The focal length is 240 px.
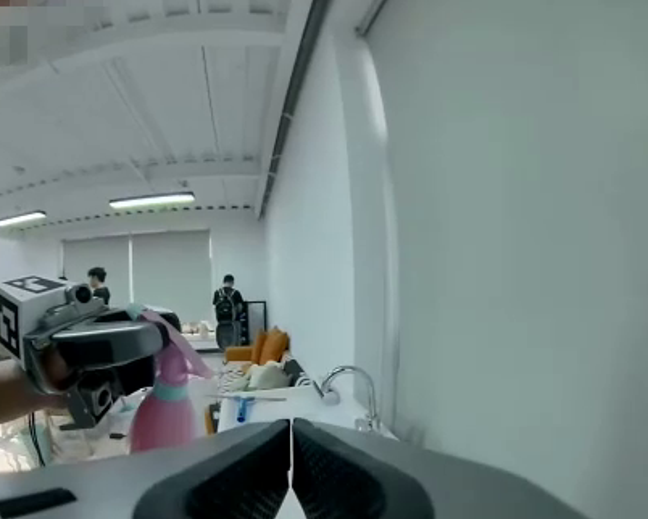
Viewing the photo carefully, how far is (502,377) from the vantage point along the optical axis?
485 millimetres

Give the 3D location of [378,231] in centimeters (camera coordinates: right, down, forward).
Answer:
(20.4, -10.8, 92.7)

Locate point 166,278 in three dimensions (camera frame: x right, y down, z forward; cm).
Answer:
(-237.7, 22.7, 324.0)

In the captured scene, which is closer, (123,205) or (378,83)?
(378,83)

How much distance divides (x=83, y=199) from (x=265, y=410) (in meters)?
3.89

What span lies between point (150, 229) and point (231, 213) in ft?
4.30

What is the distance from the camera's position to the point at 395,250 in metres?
0.93

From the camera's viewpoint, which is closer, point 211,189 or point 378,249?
point 378,249

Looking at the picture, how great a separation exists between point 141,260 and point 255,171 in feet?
7.34

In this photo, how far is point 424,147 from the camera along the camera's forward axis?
777mm

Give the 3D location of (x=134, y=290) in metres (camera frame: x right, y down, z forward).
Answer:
(-2.866, 0.401, 3.033)

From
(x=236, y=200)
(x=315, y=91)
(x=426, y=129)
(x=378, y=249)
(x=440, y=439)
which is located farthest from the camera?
(x=236, y=200)

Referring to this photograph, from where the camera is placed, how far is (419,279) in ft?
2.67

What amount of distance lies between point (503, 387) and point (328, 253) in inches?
33.29

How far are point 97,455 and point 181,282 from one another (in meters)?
2.63

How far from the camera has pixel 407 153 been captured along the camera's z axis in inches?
34.25

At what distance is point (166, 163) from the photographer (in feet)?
8.16

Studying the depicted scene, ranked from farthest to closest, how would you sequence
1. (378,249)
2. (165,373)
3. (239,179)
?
1. (239,179)
2. (378,249)
3. (165,373)

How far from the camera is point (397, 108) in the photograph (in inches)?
35.37

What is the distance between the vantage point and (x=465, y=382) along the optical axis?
58.9cm

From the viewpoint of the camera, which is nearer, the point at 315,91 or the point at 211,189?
the point at 315,91

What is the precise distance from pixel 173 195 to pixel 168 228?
96.2 centimetres

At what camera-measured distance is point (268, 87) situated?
1737 millimetres
